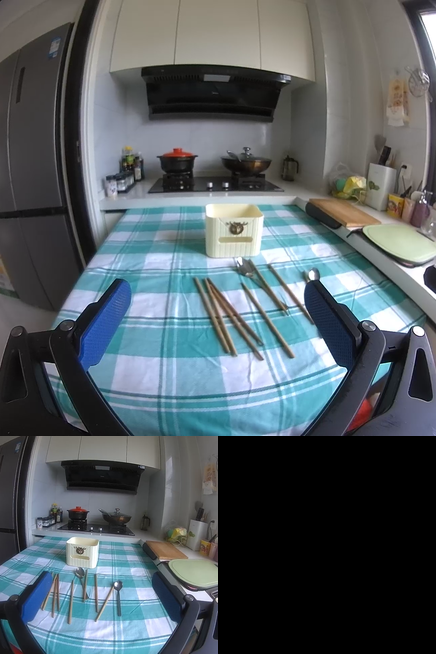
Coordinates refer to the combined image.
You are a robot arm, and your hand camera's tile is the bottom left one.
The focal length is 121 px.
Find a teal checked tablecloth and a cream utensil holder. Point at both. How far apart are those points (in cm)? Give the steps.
Teal checked tablecloth: pixel (123, 634), depth: about 24.9 cm
Cream utensil holder: pixel (83, 555), depth: about 59.7 cm
Gap across the image: about 23.2 cm
Depth gap = 59.7 - 24.9 = 34.8 cm
Distance = sqrt(gap across the image^2 + depth gap^2) = sqrt(23.2^2 + 34.8^2) = 41.8 cm
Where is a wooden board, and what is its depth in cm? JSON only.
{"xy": [166, 552], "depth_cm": 67.7}
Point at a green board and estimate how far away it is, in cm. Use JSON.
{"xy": [199, 573], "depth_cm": 42.6}
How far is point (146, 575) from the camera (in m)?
0.568
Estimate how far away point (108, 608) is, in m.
0.356
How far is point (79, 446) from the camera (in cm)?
102.4
